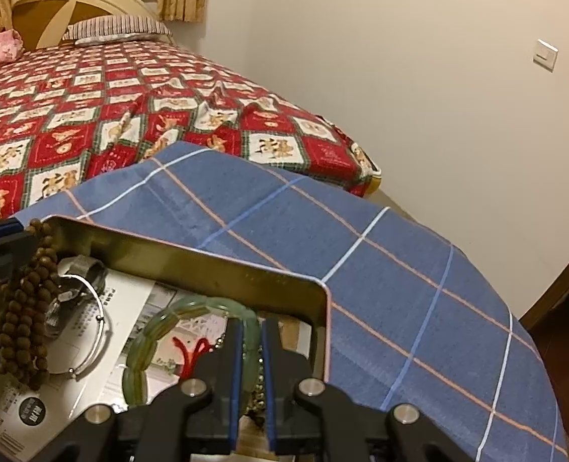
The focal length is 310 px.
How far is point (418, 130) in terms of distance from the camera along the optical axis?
4.002 feet

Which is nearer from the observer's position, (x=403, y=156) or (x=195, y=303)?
(x=195, y=303)

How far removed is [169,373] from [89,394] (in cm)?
5.1

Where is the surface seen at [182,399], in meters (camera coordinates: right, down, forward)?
(-0.025, 0.043, 0.066)

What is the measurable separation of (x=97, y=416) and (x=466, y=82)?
1.355 metres

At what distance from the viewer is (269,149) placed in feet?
1.370

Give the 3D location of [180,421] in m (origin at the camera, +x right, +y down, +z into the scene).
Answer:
(-0.023, 0.045, 0.060)

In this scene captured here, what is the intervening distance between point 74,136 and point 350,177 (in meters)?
0.415

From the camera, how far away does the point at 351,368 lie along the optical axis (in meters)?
0.188

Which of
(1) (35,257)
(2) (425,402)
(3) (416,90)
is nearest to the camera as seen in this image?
(1) (35,257)

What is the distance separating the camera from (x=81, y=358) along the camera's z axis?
0.145 meters

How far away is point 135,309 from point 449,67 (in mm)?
1349

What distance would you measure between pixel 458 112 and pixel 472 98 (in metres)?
0.092

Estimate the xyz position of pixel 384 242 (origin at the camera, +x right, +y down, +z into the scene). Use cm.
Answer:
(10.0, 1.0, 29.6)

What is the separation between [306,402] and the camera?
0.070 metres

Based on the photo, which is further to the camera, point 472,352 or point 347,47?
point 347,47

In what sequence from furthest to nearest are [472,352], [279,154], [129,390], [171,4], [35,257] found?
[171,4]
[279,154]
[472,352]
[35,257]
[129,390]

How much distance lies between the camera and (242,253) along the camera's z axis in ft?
0.812

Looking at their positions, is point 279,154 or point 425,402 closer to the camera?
point 425,402

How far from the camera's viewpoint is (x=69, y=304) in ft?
0.527

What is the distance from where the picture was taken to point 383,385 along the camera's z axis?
0.182 m

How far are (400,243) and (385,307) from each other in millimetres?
91

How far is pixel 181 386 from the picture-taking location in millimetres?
71
